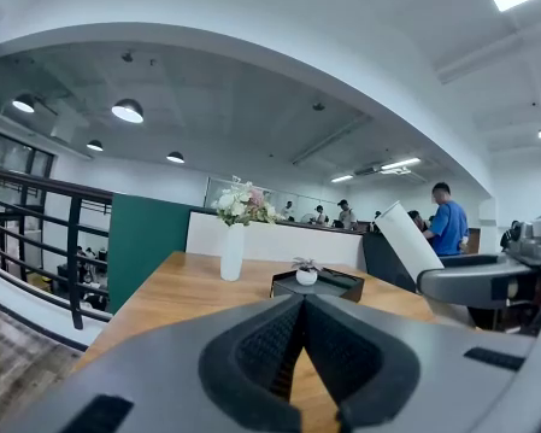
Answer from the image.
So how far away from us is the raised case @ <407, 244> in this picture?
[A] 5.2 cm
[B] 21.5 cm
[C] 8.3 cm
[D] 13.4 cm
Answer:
D
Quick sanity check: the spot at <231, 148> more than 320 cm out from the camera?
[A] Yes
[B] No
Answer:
A
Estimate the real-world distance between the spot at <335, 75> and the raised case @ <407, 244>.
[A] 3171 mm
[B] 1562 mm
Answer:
B
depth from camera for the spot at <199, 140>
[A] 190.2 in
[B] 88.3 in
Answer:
A
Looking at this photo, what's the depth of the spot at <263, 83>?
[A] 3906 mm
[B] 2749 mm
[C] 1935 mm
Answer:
B
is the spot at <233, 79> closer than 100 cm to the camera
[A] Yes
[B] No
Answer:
B
